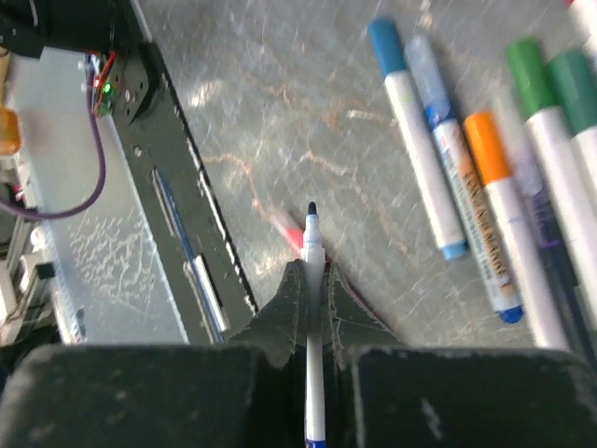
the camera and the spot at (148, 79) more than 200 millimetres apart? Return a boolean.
true
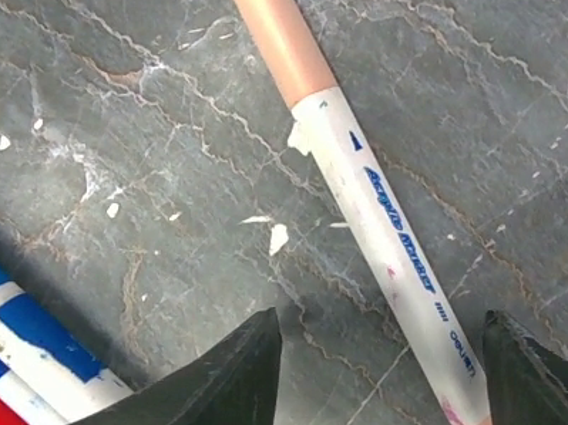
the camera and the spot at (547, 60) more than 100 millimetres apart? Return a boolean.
true
